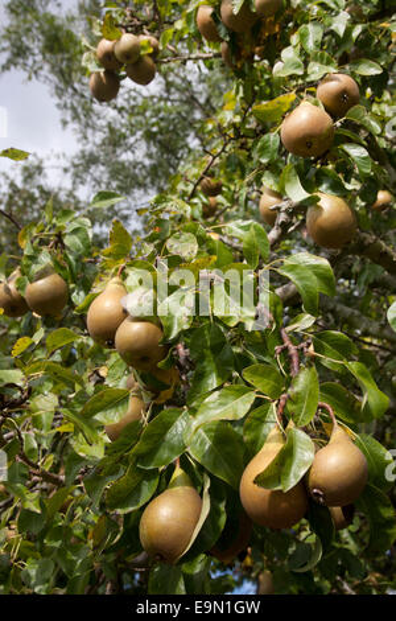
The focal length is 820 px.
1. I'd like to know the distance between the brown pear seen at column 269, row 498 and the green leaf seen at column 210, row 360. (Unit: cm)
Around 16.3 cm, point to point.
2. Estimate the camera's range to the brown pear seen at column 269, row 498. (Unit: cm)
It's about 77.3 cm away.
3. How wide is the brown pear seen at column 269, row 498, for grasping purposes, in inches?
Around 2.4 in across.
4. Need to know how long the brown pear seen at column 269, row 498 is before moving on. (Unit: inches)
Somewhere around 3.6 in.
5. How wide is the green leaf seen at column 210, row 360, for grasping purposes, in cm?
Roughly 4.5 cm.
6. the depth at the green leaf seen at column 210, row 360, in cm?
86.2 cm, roughly.
